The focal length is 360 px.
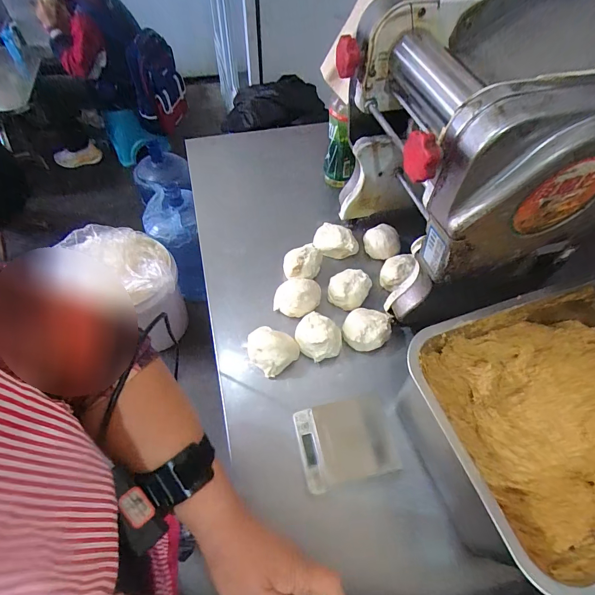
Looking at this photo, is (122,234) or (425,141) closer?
(425,141)

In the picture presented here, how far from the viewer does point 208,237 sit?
3.639 ft

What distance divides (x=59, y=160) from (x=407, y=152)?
7.306 ft

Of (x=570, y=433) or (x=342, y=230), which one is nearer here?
(x=570, y=433)

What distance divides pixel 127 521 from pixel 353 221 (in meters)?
0.60

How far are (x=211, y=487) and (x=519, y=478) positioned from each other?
0.36 metres

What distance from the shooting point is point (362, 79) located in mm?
500

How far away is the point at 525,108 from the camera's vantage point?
0.30m

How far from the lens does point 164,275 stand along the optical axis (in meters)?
1.07

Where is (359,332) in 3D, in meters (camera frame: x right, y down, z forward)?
(0.093, 0.053, 0.541)

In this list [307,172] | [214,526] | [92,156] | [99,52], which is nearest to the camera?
[214,526]

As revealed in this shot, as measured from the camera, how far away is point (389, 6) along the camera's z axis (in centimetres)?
43.0

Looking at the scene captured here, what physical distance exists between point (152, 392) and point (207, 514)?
116 millimetres

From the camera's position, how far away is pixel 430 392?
37.7 cm

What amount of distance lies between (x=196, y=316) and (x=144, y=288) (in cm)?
34.4

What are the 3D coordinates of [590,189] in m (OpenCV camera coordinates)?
(0.296, -0.109, 0.363)

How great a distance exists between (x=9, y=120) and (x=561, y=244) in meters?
2.10

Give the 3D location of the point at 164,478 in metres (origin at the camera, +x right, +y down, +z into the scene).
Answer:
(-0.118, 0.160, 0.318)

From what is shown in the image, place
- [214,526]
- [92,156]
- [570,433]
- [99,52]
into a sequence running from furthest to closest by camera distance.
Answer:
[92,156] > [99,52] > [570,433] > [214,526]

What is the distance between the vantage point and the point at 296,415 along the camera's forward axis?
1.638 ft

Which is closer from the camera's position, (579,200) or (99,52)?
(579,200)

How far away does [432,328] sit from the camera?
0.42 meters

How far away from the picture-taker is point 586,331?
0.49 meters
